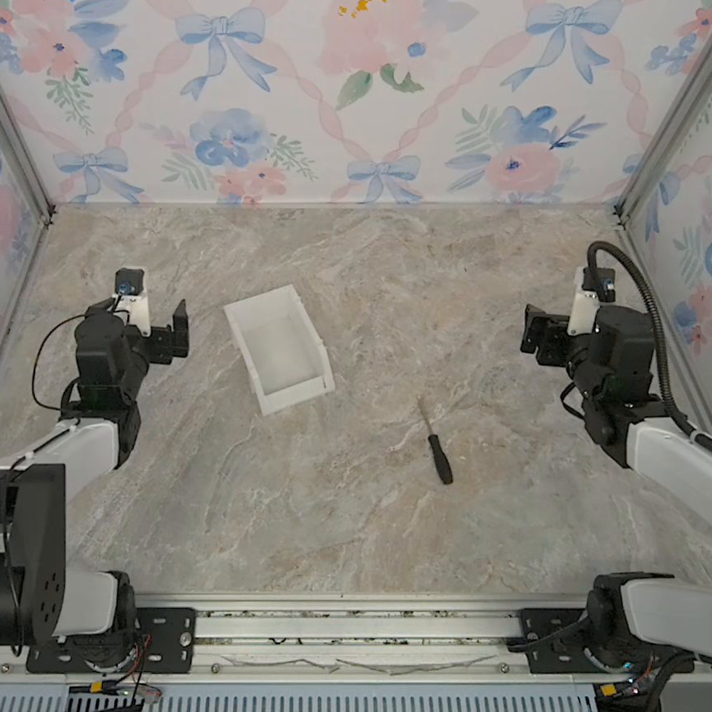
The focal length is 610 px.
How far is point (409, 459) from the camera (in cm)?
90.7
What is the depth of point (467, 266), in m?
1.14
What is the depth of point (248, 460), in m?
0.91
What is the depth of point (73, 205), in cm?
125.2
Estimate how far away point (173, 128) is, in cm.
112.3
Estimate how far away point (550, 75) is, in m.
1.04
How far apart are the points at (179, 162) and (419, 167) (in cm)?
46.7
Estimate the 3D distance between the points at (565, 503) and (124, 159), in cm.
95.0
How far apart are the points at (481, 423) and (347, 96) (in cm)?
58.9
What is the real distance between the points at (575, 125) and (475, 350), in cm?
46.0
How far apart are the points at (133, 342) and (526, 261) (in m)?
0.74
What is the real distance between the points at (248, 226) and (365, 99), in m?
0.33
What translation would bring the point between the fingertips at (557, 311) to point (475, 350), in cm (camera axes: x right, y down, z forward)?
-8.5, 7.4, 12.3
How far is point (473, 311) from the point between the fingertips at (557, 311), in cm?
18.8
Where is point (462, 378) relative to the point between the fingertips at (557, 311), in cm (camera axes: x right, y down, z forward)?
-11.5, 11.6, 9.4
